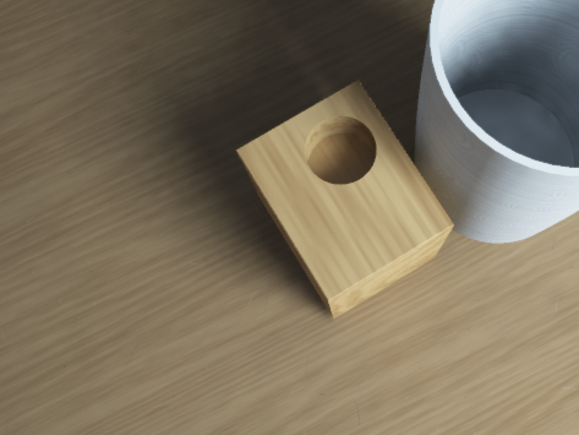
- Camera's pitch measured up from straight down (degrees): 15
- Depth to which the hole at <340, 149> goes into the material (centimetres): 2
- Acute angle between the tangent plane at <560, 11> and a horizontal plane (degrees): 88
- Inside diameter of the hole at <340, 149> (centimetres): 3
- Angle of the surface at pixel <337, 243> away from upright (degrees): 90
